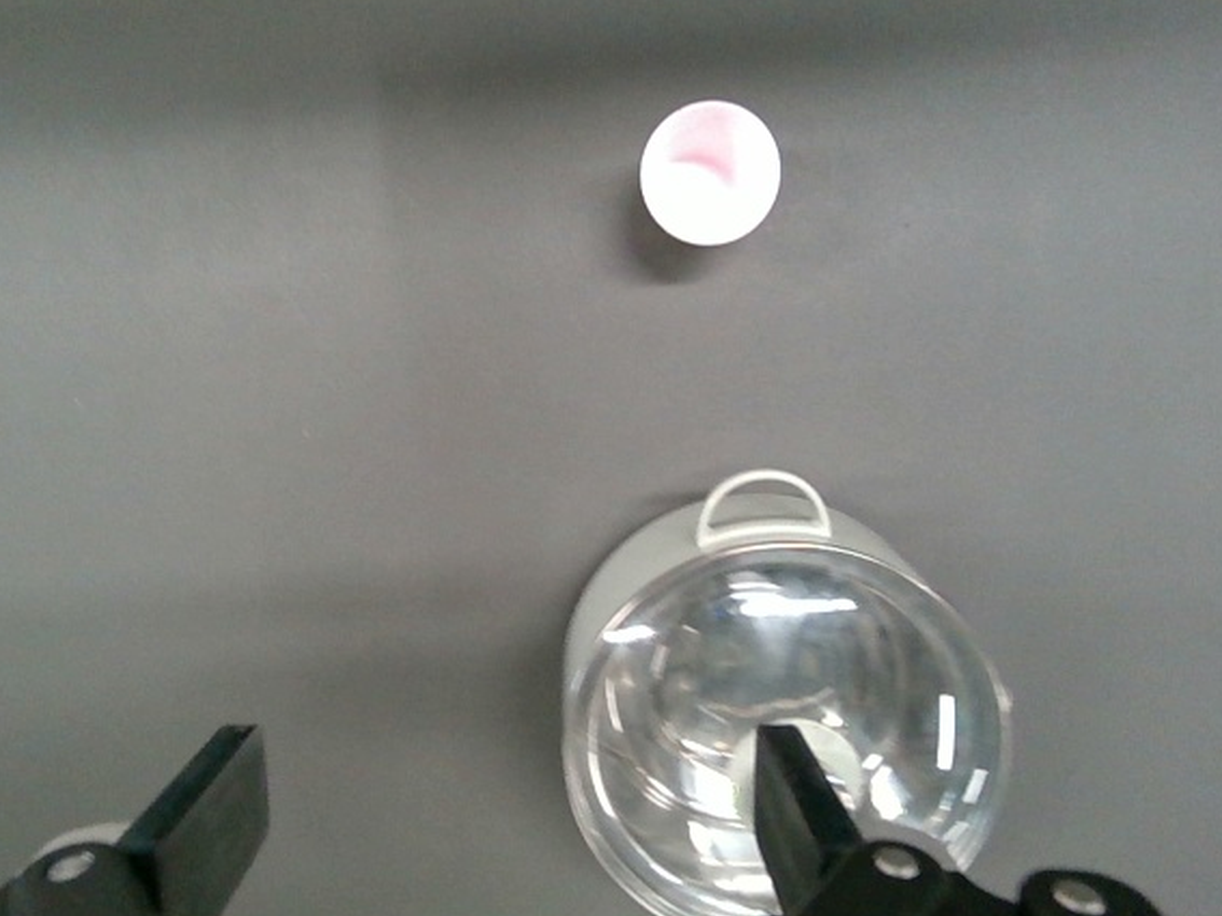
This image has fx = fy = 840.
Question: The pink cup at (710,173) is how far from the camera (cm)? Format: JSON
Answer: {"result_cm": 53.2}

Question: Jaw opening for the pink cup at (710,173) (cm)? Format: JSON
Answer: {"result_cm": 8.1}

